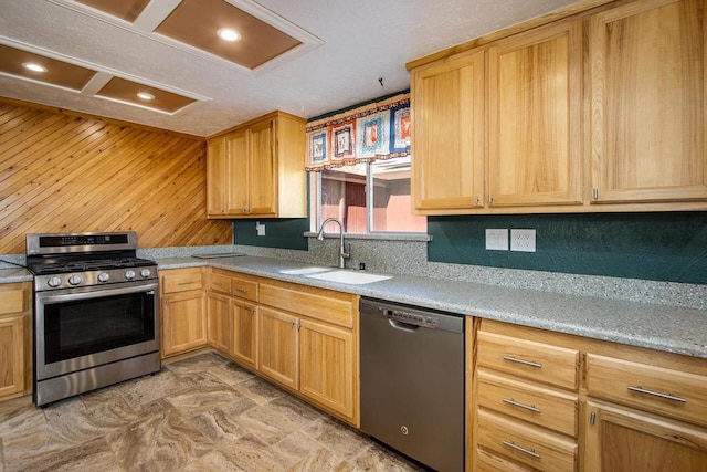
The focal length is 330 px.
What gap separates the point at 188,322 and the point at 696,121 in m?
3.65

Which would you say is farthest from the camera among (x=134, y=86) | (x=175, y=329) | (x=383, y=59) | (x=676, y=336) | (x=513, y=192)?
(x=175, y=329)

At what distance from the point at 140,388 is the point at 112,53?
2.38m

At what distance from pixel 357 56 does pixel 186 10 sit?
0.92 m

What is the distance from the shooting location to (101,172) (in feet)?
10.3

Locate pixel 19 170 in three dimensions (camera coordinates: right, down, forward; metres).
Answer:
(-2.75, -0.54, 2.75)

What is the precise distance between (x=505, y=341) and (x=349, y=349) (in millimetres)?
924

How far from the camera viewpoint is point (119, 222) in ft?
10.7

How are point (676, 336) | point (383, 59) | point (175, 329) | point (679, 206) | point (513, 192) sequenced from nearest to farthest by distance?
point (676, 336) → point (679, 206) → point (513, 192) → point (383, 59) → point (175, 329)

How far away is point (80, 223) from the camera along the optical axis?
120 inches

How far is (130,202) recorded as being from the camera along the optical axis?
3.33 m

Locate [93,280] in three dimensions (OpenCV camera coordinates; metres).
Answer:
(-1.98, 0.34, 2.54)

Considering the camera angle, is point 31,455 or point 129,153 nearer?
point 31,455

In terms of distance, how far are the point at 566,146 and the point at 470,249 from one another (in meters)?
0.82

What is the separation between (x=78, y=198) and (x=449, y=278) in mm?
3287

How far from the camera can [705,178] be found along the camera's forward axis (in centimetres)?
126

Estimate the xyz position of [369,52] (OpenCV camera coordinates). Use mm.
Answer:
(94, -1072, 1955)

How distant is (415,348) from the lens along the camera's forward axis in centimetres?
170

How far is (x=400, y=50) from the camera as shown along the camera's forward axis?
6.31 ft

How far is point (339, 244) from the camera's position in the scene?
2902mm

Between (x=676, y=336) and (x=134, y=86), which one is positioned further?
(x=134, y=86)

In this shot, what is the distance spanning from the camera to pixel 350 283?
2.08m

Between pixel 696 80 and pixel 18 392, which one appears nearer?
pixel 696 80
